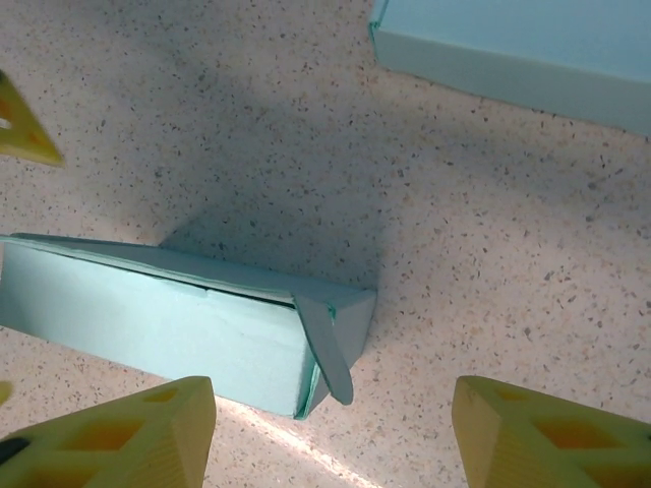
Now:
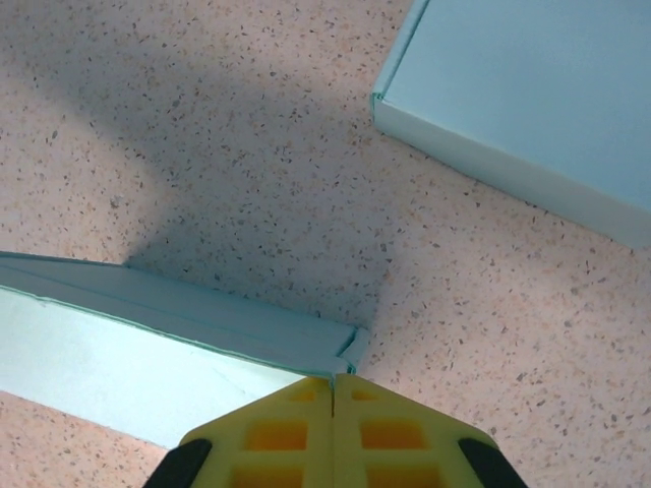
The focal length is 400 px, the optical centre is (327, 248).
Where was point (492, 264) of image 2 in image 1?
[506, 173]
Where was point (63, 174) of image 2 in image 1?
[113, 155]
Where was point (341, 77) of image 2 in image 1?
[344, 27]
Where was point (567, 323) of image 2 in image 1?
[588, 218]
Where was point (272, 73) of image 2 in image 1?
[281, 35]
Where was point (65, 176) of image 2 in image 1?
[115, 157]
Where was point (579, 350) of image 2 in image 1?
[604, 242]
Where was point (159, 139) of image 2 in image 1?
[190, 111]
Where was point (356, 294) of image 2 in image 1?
[380, 220]
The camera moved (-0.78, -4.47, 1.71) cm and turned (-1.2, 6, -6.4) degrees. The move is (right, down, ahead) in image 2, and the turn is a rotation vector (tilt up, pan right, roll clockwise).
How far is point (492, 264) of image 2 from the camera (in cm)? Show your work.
Match in image 1: (506, 173)
Lens distortion: small
Corrected for the turn = (506, 173) rotated by (1.2, -6, 6.4) degrees = (466, 185)
Parallax in y = 185 - 264 = -79 px
Pixels from centre = 185 - 248 = -63 px
Depth = (focal length * move down - pixels from centre * move ahead) / parallax = (400 * (-4.47) - (-63) * 1.71) / (-79) = (-1788 - (-107.73)) / (-79) = -1680.27 / (-79) = 21.3 cm
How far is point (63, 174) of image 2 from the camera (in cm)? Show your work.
Match in image 1: (113, 155)
Lens distortion: small
Corrected for the turn = (113, 155) rotated by (1.2, -6, 6.4) degrees = (68, 112)
Parallax in y = 112 - 174 = -62 px
Pixels from centre = 112 - 248 = -136 px
Depth = (focal length * move down - pixels from centre * move ahead) / parallax = (400 * (-4.47) - (-136) * 1.71) / (-62) = (-1788 - (-232.56)) / (-62) = -1555.44 / (-62) = 25.1 cm
